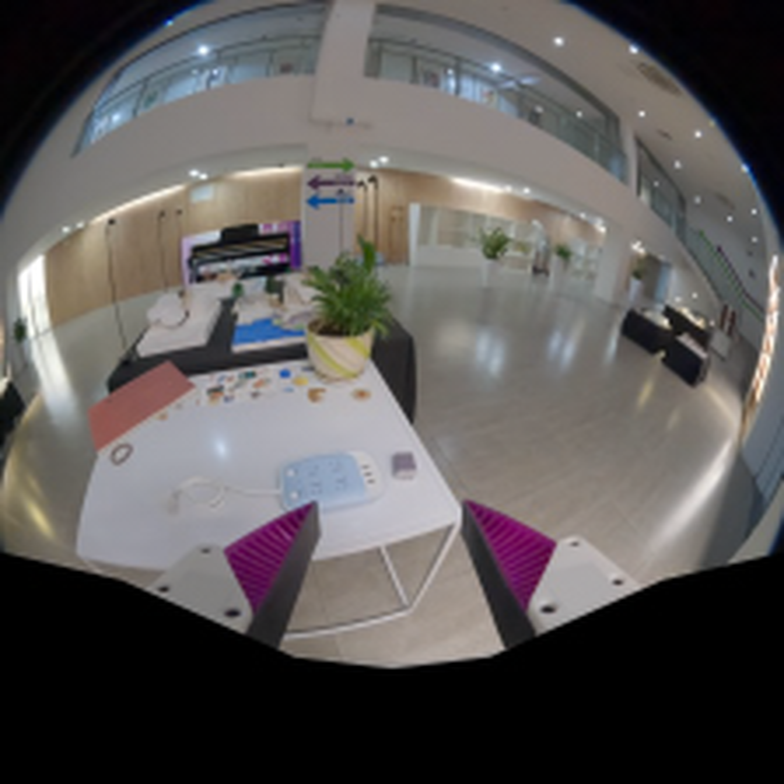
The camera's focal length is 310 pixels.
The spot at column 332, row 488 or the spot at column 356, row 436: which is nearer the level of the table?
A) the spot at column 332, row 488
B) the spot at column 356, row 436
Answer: B
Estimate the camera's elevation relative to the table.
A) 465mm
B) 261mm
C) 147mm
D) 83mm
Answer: A
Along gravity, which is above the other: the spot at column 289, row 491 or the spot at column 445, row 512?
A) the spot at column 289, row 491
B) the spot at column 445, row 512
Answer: A
